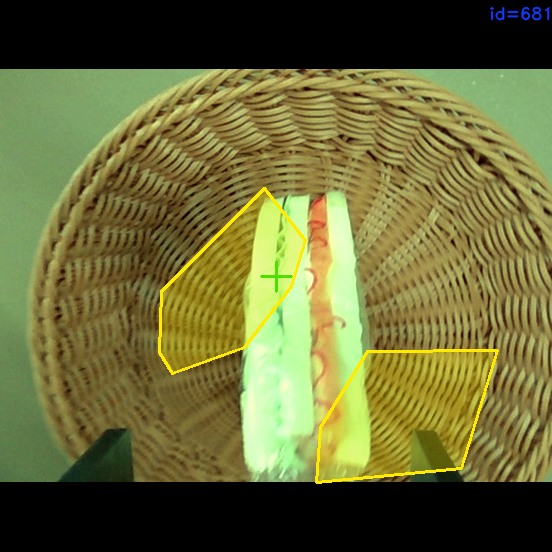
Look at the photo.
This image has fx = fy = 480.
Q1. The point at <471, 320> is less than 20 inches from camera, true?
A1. Yep.

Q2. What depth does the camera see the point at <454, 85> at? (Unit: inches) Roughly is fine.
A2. Roughly 11 inches.

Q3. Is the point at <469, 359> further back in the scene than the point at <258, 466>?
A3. Yep.

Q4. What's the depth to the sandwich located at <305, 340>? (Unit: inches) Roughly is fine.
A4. Roughly 8 inches.

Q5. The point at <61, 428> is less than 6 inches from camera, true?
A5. Nope.

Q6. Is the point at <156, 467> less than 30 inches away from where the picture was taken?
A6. Yep.

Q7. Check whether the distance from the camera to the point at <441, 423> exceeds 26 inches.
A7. Nope.

